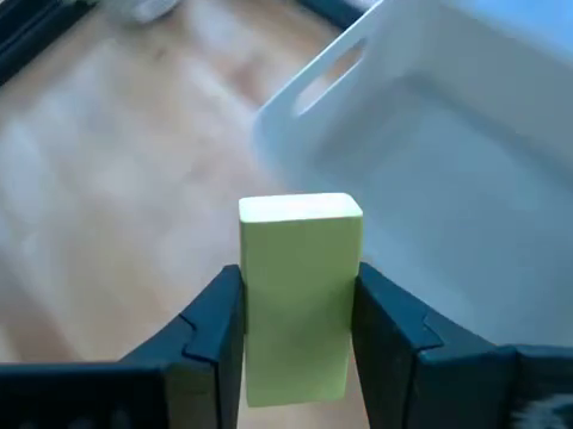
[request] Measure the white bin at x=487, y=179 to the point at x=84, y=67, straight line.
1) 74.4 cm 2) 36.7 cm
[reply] 2
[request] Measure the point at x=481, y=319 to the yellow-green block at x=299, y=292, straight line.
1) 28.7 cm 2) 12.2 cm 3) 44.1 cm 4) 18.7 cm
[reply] 4
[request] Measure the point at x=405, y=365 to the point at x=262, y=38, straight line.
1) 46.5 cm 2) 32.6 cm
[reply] 2
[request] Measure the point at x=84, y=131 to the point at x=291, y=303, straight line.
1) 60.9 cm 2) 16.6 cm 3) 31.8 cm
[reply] 3
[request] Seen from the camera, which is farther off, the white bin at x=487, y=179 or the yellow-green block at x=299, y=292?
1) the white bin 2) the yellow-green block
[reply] 1
